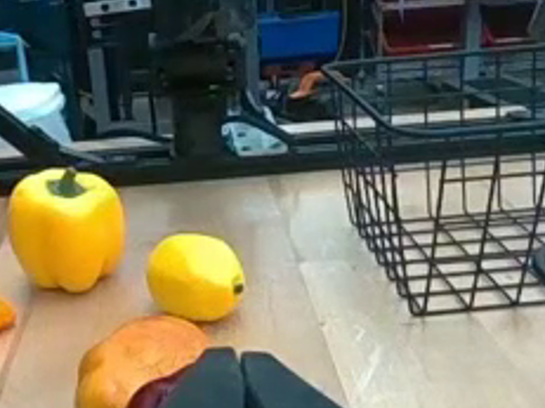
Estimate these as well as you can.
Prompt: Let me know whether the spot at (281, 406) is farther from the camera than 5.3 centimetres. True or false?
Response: true

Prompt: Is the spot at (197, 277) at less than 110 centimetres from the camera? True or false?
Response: true

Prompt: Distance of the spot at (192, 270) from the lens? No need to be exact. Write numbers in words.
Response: forty-six centimetres

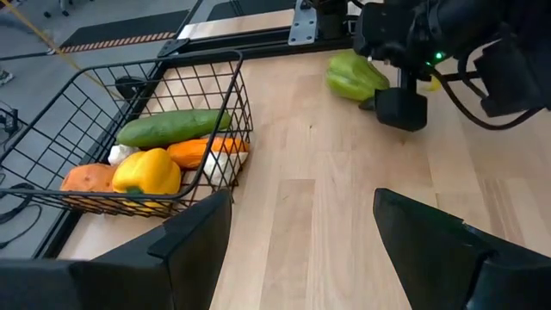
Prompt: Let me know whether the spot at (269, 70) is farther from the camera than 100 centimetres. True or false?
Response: false

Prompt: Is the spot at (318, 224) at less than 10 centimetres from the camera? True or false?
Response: false

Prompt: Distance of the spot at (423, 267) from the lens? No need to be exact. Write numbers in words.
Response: eight centimetres

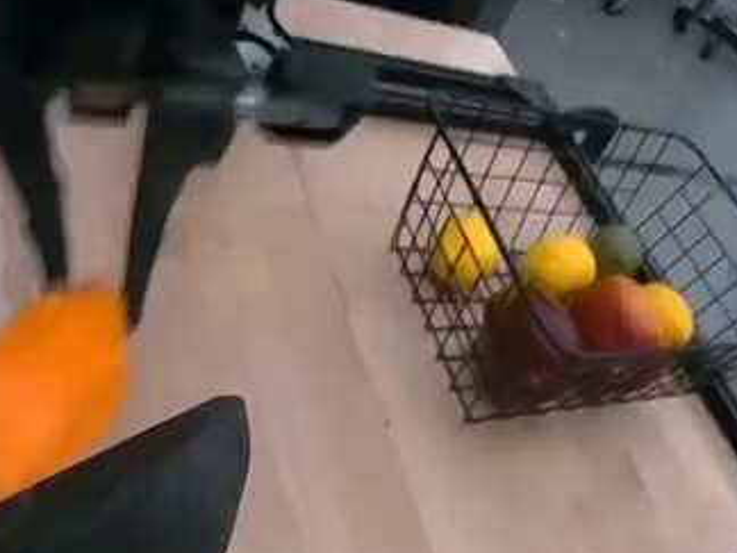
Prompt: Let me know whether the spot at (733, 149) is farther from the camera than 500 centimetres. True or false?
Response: false

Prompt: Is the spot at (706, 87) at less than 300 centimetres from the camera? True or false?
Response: false

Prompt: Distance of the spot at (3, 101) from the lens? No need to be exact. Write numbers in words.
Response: twenty-four centimetres

